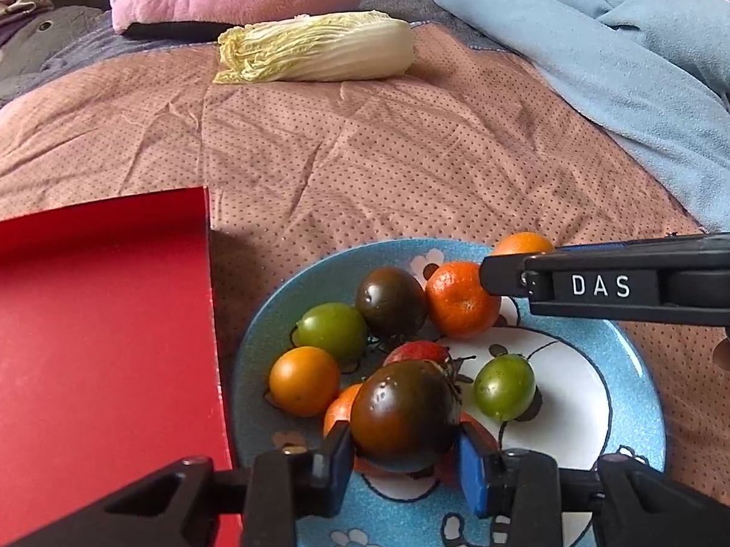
The range from the camera to the dark brownish tomato near (406, 410) is 132 mm.
The dark brownish tomato near (406, 410) is roughly 34 mm across.
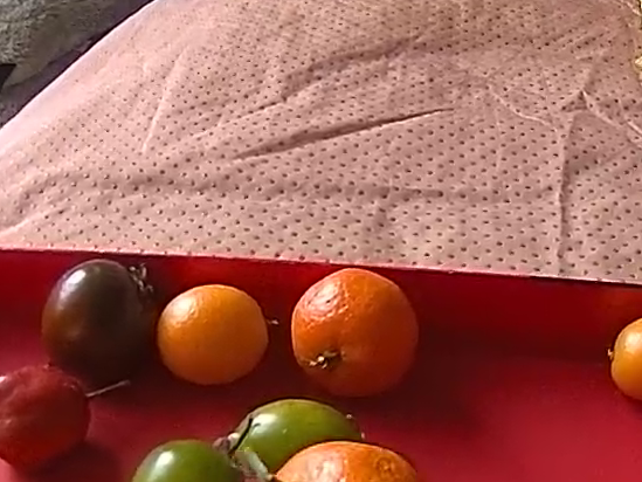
The range from the camera to the tangerine near (353, 322) is 267 mm.
The tangerine near (353, 322) is roughly 40 mm across.
